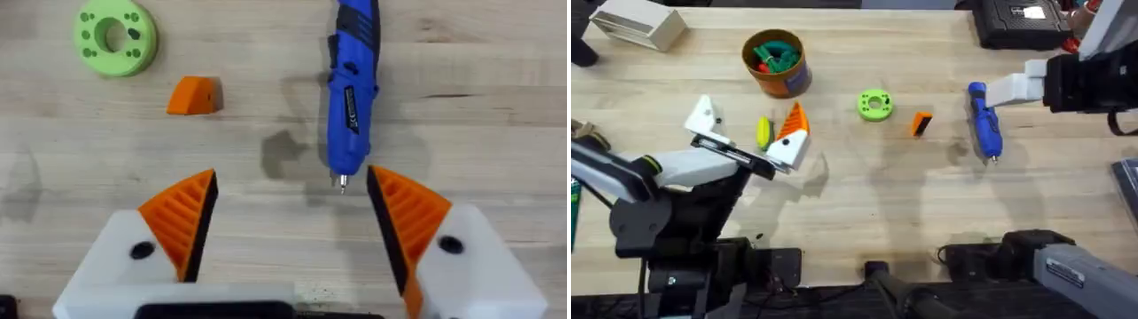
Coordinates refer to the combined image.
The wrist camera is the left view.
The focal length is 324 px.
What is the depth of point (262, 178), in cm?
39.8
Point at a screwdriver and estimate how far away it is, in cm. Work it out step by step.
Position in the image: (352, 84)
Opposite edges: (329, 95), (375, 95)
Size in pixels = 375 - 329 = 46 px
Real size ≈ 5.0 cm
Depth = focal length × real size / size in pixels = 324 × 5.0 / 46 = 35.2 cm
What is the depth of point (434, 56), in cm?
36.3
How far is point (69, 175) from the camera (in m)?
0.411
